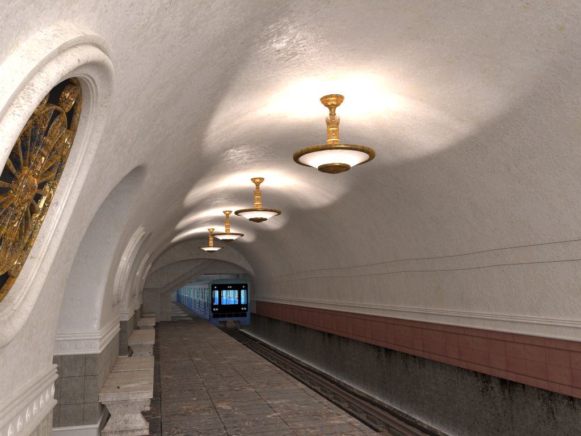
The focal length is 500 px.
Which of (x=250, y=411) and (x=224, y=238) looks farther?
(x=224, y=238)

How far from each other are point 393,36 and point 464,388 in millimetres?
6250

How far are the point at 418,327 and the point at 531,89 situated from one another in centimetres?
587

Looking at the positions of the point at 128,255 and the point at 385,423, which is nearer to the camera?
the point at 128,255

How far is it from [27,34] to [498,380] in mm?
7949

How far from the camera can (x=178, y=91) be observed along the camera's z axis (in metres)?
3.70

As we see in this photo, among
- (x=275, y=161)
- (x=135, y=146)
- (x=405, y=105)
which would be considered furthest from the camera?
(x=275, y=161)

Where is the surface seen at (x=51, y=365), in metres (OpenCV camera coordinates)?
(-1.52, 0.94, 3.21)

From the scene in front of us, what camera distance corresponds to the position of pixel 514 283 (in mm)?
7120

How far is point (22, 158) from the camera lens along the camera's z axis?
1739 mm

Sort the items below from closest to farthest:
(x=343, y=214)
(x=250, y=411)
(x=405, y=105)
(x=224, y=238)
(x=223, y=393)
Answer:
1. (x=405, y=105)
2. (x=250, y=411)
3. (x=223, y=393)
4. (x=343, y=214)
5. (x=224, y=238)

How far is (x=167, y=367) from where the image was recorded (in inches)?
430

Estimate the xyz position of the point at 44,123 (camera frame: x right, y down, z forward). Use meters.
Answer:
(-0.87, -0.34, 1.79)

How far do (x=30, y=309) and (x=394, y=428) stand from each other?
8.58 m

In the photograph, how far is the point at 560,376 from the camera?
6.35 metres

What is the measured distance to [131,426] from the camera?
590cm

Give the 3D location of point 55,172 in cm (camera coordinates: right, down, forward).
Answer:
(-100, -19, 214)

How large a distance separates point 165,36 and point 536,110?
163 inches

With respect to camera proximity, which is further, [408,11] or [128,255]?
[128,255]

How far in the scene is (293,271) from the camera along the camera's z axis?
1815cm

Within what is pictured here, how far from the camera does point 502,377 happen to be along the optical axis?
742 cm

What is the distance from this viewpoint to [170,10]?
2.44 meters

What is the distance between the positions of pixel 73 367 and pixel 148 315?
18362mm
